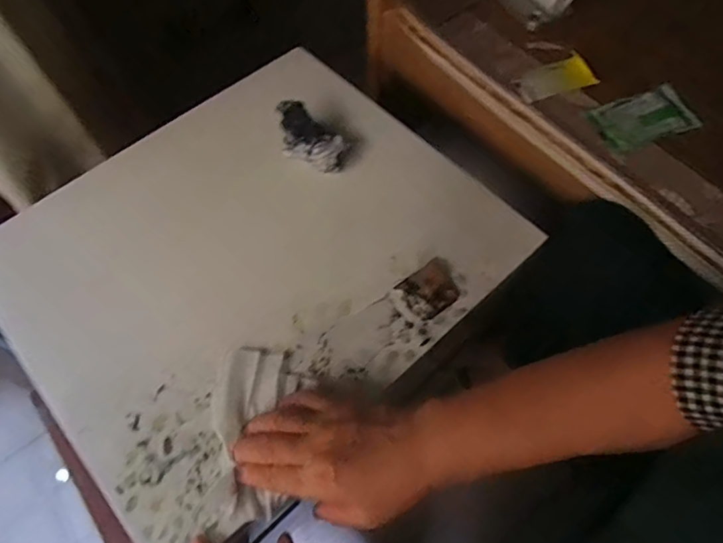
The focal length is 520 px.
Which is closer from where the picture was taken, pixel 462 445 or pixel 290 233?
pixel 462 445

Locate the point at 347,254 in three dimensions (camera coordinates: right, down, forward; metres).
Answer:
(-0.013, -0.017, 0.513)

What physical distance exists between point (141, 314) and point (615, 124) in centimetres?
53.9

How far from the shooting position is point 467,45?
2.136 feet

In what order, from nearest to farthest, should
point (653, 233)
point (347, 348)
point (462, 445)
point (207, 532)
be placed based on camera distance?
point (462, 445) → point (207, 532) → point (347, 348) → point (653, 233)

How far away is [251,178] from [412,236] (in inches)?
7.39

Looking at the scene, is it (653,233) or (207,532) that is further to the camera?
(653,233)

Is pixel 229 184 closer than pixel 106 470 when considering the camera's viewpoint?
No

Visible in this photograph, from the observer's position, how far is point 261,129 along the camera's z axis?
57.9 cm

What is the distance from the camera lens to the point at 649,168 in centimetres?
54.7

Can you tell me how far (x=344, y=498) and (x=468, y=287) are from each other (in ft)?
0.74

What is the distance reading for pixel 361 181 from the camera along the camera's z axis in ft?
1.82

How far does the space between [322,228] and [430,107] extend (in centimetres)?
33.5

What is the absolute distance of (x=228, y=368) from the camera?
1.457 feet

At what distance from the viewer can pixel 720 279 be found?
528 millimetres

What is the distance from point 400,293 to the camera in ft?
1.59

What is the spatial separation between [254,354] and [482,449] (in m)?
0.21

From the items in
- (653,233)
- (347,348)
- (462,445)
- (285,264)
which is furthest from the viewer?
(653,233)

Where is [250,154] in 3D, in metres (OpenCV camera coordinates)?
(-0.123, -0.129, 0.572)

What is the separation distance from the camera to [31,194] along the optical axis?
576mm

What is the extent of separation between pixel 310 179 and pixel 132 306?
0.720 feet

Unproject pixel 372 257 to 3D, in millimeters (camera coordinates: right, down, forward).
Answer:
(11, -13, 511)

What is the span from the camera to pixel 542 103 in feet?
1.93
